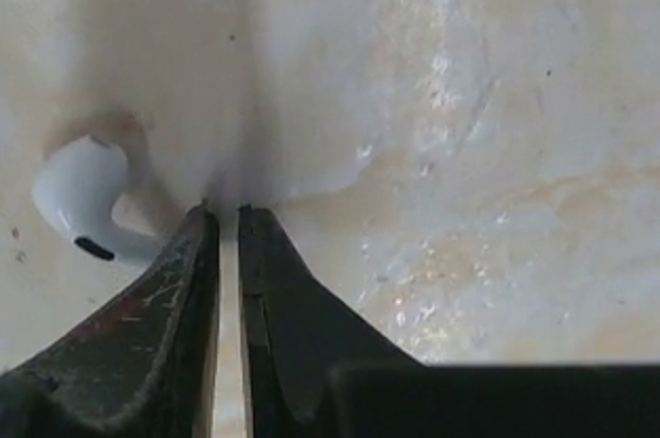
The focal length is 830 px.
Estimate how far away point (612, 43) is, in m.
0.138
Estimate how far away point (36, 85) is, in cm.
13.7
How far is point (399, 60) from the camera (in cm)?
13.8
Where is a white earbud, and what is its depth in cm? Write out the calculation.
Position in the image: (81, 184)
Endpoints: (67, 145), (111, 259)
Span in the image = √((111 - 67)² + (259 - 145)²) = 122 px
Real span ≈ 2.1 cm
Distance from the camera = focal length × real span / span in the image = 830 × 2.1 / 122 = 14.3 cm
